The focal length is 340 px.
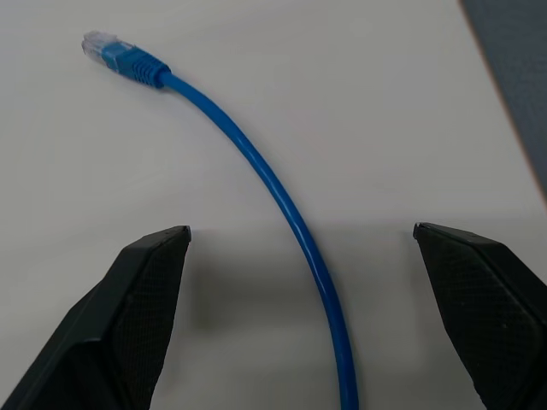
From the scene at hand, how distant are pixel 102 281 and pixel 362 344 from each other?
7.0 centimetres

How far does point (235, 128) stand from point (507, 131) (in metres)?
0.10

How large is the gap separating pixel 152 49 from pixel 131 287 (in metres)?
0.10

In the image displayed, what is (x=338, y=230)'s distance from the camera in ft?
0.35

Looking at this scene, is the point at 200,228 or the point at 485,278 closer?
the point at 485,278

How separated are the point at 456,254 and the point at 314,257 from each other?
0.123 ft

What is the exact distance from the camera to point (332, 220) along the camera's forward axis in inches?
4.18

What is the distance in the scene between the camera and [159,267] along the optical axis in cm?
7.7

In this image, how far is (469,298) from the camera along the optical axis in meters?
0.07

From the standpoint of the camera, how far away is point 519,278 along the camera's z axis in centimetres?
6.4

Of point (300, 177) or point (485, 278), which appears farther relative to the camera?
point (300, 177)

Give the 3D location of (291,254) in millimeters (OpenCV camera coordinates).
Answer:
(6, 16, 104)

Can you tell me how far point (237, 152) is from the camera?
114 millimetres

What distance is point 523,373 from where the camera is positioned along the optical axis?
5.9cm

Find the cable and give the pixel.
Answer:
(281, 201)

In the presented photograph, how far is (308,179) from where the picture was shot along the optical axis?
110 mm

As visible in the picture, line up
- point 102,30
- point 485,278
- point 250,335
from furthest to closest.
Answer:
point 102,30 > point 250,335 > point 485,278

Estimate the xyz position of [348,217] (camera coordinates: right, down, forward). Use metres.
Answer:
(0.025, 0.004, 0.106)
